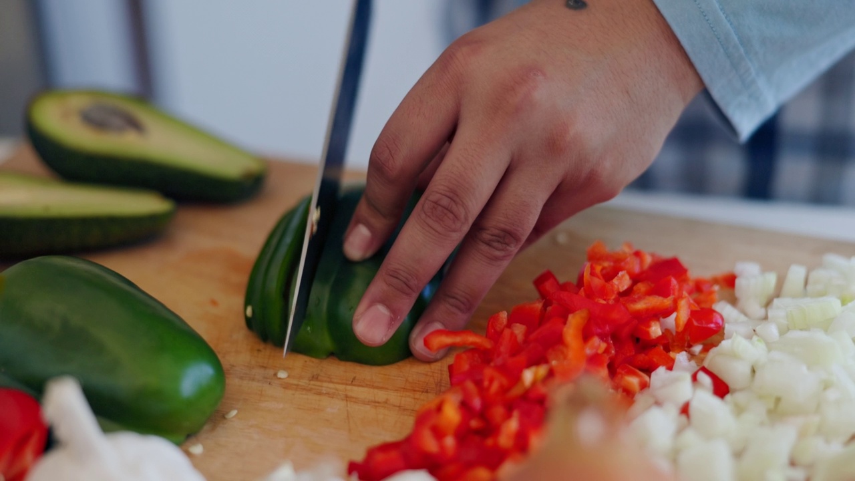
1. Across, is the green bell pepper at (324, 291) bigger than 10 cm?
Nope.
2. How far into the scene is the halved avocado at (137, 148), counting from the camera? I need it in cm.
Close to 52.2 cm.
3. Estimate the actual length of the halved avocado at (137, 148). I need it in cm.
close to 12.6 cm
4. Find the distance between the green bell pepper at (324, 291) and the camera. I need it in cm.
I'd say 40.0 cm.
